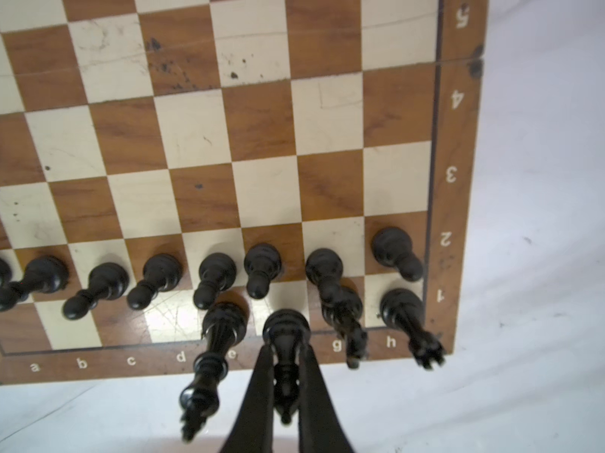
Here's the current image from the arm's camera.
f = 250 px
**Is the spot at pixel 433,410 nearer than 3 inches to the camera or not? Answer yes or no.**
no

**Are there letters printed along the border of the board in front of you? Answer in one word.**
Yes

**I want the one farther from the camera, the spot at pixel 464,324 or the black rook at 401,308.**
The spot at pixel 464,324 is more distant.

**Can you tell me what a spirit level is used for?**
It is used to check whether a surface is perfectly horizontal or vertical.

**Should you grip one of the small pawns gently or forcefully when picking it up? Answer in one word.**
Gently

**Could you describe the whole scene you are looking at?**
I am looking down at a brown and cream board with letters and numbers along its border, resting on a pale surface. Dark, glossy game pieces are lined up near one edge, and the middle of the board is empty. My dark gripper fingers reach in from the bottom, around one of the taller pieces.

